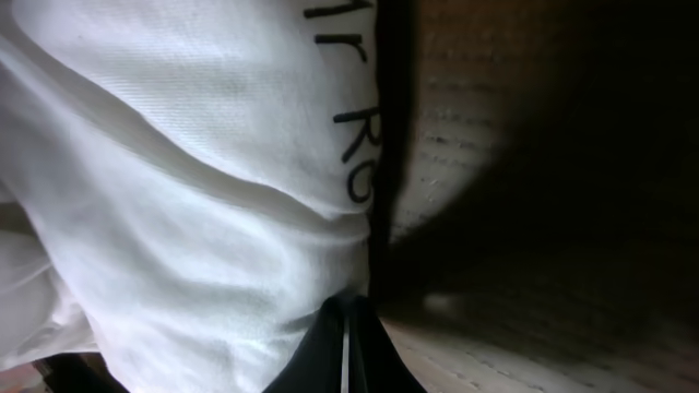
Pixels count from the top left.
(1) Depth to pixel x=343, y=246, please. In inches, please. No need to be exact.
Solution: Maybe 3 inches.
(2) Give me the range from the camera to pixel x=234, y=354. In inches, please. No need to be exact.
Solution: Maybe 4 inches.
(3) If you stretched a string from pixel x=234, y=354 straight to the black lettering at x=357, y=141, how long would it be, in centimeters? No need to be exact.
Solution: Approximately 7 centimeters.
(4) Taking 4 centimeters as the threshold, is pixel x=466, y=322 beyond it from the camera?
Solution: Yes
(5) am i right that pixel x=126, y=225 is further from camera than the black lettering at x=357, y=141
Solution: Yes
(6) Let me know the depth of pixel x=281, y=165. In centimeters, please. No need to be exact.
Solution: It's about 6 centimeters away.
